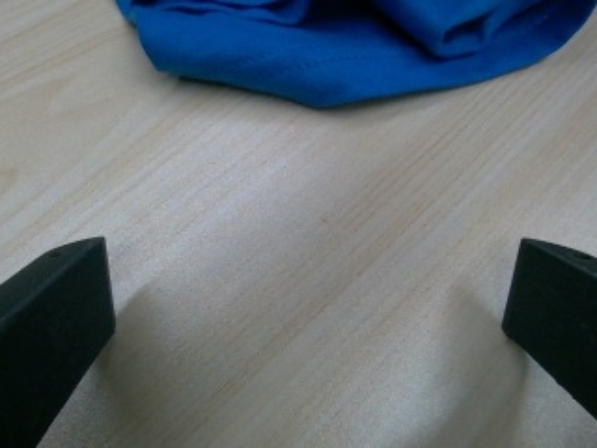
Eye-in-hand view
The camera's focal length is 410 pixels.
What depth would a depth sensor at the camera report for the point at (213,406) in m?
Answer: About 0.088 metres from the camera.
The point at (193,301) or the point at (247,92), which one's closer?
Answer: The point at (193,301).
What depth would a depth sensor at the camera report for the point at (569,286) in m?
Answer: Its depth is about 0.073 metres.
Between the point at (569,286) and the point at (174,127), how far is it in m?
Answer: Best guess: 0.106 metres.
what depth is the point at (174,127) at
(Unit: m)
Answer: The depth is 0.122 metres.
Give an estimate of the distance between the point at (247,92) and the point at (15,163). (Unit: m)
Answer: Roughly 0.073 metres.
